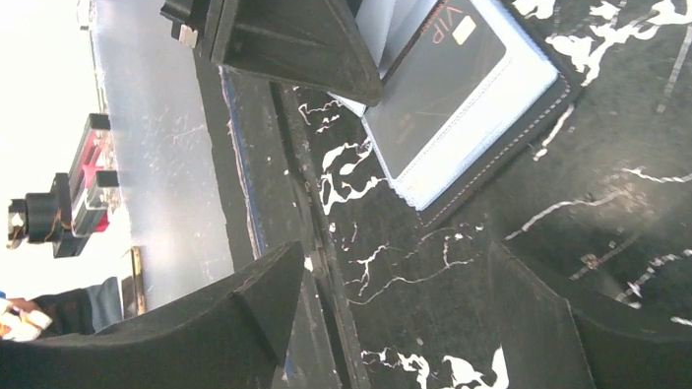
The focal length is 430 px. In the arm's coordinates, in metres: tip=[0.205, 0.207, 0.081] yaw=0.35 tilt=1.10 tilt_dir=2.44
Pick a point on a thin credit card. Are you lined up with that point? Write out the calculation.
Thin credit card: at (453, 52)
Spot straight below the gripper: (500, 237)
Gap right in the picture ~ -0.011 m
Gap up in the picture ~ 0.085 m
Picture right, in the arm's axes = (cos(yaw), sin(yaw)) = (cos(0.35), sin(0.35)) = (0.939, 0.343)
Picture up, in the arm's axes = (-sin(yaw), cos(yaw)) = (-0.343, 0.939)
Move = gap right * picture right + gap up * picture up = -0.011 * (0.939, 0.343) + 0.085 * (-0.343, 0.939) = (-0.039, 0.076) m
New position = tip + move = (0.205, 0.207) + (-0.039, 0.076) = (0.166, 0.283) m
Length of the move = sqrt((-0.039)**2 + 0.076**2) = 0.085 m
Lined up (within 0.02 m)? 0.085 >= 0.02, so no
